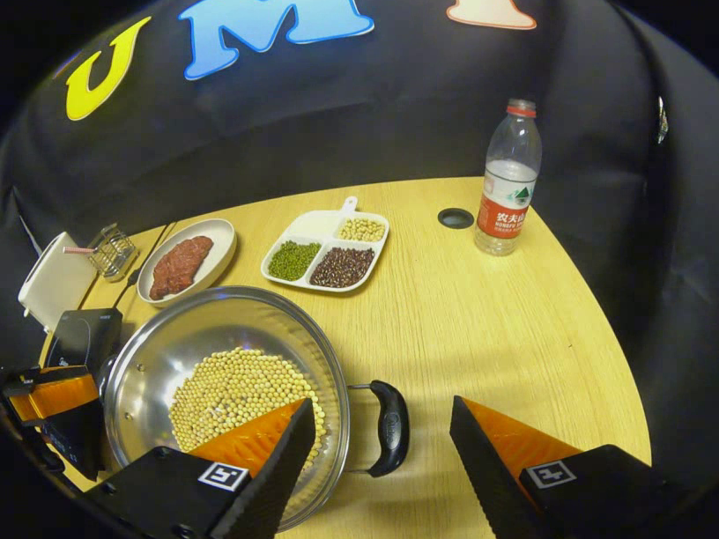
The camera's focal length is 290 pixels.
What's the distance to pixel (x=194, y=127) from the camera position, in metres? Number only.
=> 0.417
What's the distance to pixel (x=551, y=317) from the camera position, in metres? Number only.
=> 0.250
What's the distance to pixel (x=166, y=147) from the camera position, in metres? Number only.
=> 0.438
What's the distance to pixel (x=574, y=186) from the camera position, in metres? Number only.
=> 0.443
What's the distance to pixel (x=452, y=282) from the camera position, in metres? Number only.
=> 0.311
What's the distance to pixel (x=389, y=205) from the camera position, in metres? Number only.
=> 0.455
